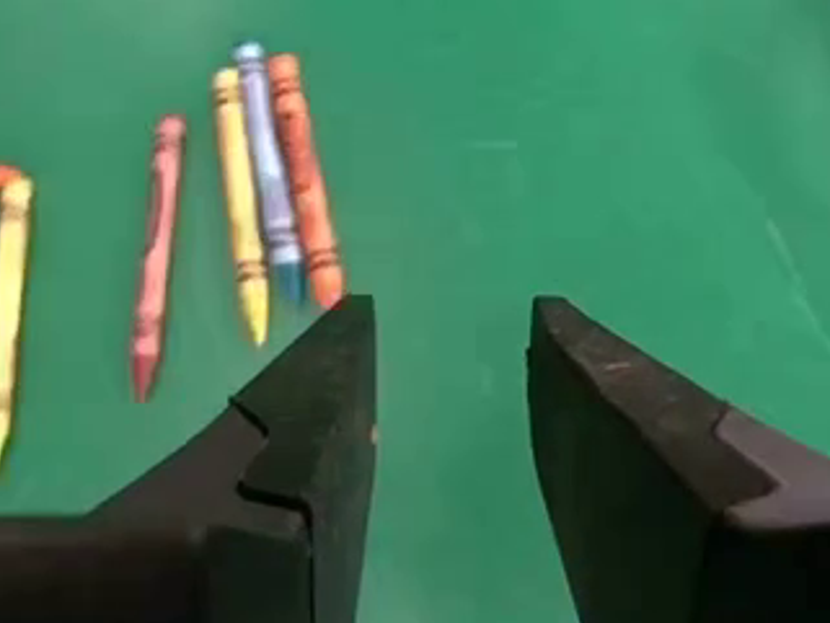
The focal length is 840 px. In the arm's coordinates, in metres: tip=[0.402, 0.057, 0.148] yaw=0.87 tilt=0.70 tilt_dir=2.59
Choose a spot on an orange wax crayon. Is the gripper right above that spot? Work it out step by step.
Orange wax crayon: pixel (293, 115)
Where the gripper would land: (488, 426)
Gap right in the picture: about -0.061 m
Gap up in the picture: about 0.098 m
Picture right, in the arm's axes = (cos(yaw), sin(yaw)) = (cos(0.87), sin(0.87)) = (0.645, 0.764)
Picture up, in the arm's axes = (-sin(yaw), cos(yaw)) = (-0.764, 0.645)
Move = gap right * picture right + gap up * picture up = -0.061 * (0.645, 0.764) + 0.098 * (-0.764, 0.645) = (-0.114, 0.017) m
Goal = tip + move = (0.402, 0.057) + (-0.114, 0.017) = (0.288, 0.074) m
Distance to move = sqrt((-0.114)^2 + 0.017^2) = 0.115 m
Lined up (within 0.02 m)? 0.115 >= 0.02, so no
